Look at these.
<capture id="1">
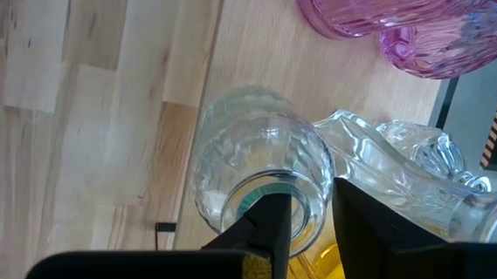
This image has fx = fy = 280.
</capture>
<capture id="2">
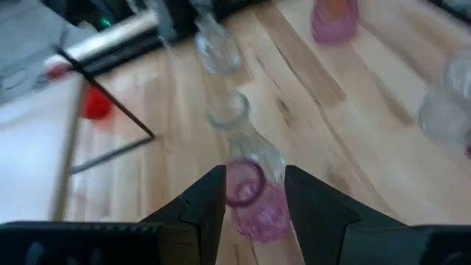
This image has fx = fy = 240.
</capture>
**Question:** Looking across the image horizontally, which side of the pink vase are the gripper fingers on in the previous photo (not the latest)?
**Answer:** left

